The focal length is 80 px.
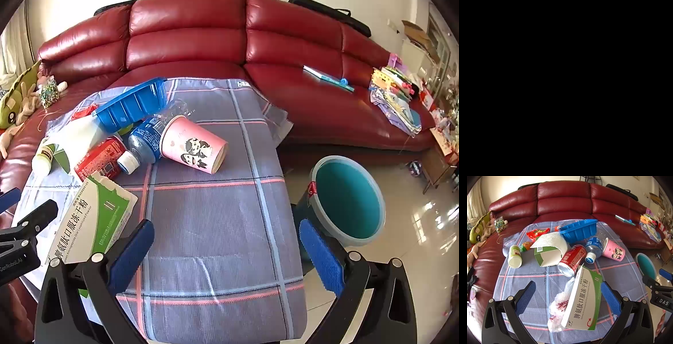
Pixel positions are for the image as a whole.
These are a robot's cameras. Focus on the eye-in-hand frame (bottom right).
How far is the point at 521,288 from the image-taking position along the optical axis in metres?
0.206

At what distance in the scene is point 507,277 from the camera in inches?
8.84

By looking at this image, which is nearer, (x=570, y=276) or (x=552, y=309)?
(x=552, y=309)

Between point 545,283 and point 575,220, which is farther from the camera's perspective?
point 575,220

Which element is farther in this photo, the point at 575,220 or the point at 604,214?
the point at 604,214

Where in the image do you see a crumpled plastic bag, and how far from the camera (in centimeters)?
[558,307], 14.7 centimeters

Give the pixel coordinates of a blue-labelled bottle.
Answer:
[594,248]

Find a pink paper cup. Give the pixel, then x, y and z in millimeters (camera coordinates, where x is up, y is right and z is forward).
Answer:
(615, 250), at (32, 165, 238)

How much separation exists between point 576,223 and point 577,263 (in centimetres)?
20.7

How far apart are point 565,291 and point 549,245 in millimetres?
116

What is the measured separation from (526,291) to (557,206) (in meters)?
0.994

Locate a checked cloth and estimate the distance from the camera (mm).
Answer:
(539,283), 222 mm

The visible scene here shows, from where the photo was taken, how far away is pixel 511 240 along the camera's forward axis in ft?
1.366

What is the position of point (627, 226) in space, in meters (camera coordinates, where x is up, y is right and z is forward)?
(0.377, 0.691, 0.656)

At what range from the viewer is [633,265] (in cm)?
25.7

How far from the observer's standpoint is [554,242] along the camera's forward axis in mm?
195

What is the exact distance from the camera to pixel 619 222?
2.328 ft

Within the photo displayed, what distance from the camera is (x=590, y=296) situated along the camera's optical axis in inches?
6.14

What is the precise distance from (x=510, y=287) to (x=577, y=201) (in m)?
1.070

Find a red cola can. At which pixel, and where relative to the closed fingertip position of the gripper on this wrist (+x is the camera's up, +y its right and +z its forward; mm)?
[572,260], offset (34, 14, 77)

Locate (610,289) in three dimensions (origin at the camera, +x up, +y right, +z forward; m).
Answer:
(-0.036, 0.052, 0.082)

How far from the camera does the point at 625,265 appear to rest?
260mm

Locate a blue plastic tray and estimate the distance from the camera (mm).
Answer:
(579, 230), 245 mm
